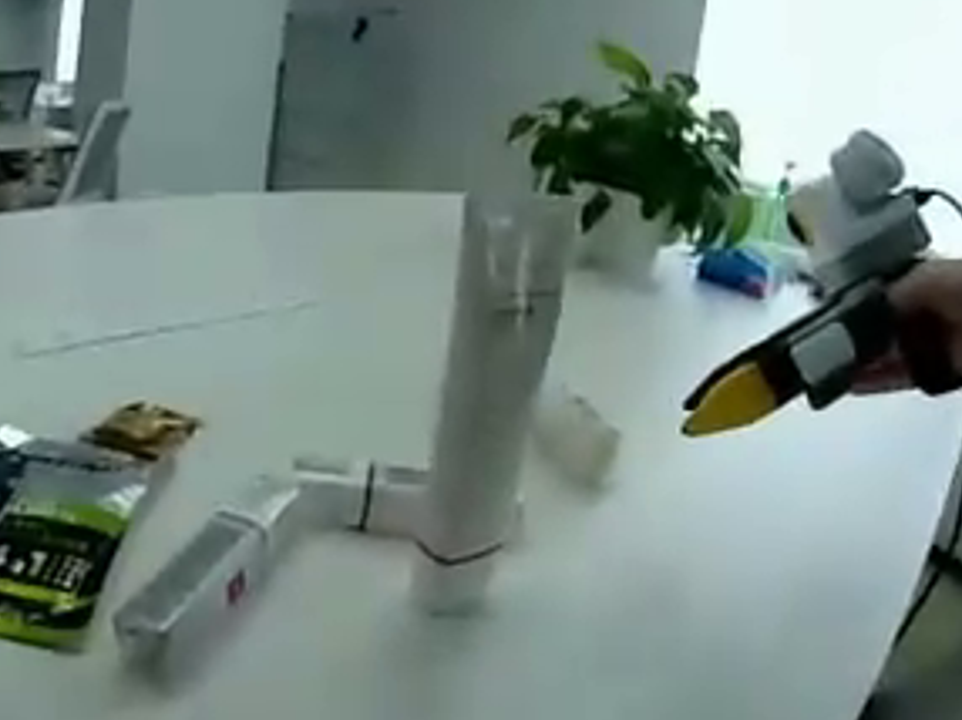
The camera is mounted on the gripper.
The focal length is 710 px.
For a 0.06 m opening, is the tall white tube narrow enough?
(A) No
(B) Yes

B

From where the camera stands, is the tall white tube or the potted plant at x=650, y=159 closer?
(A) the tall white tube
(B) the potted plant

A

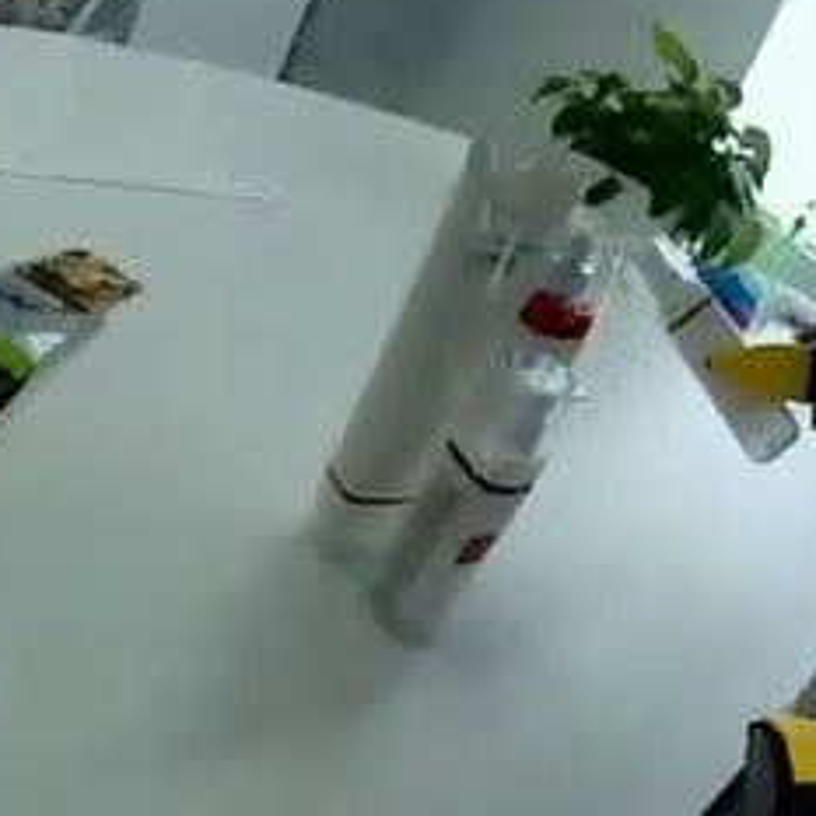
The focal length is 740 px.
For a 0.019 m opening, is the small bottle at x=481, y=481 narrow enough?
(A) Yes
(B) No

B

From where the camera stands, is the small bottle at x=481, y=481 or the potted plant at x=677, y=141 closer?
(A) the small bottle
(B) the potted plant

A

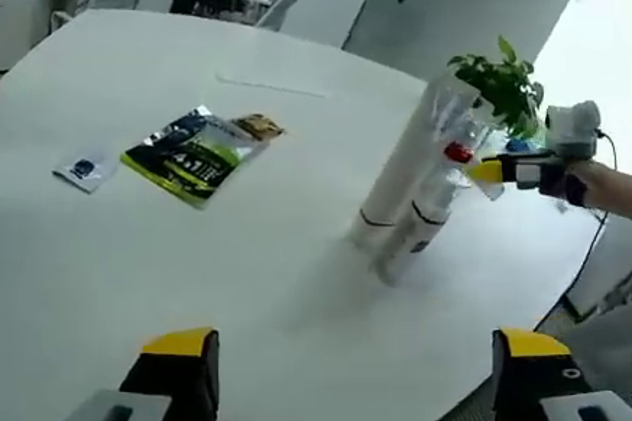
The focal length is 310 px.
From where the camera stands, is the potted plant at x=504, y=83 or the small bottle closer?
(A) the small bottle
(B) the potted plant

A

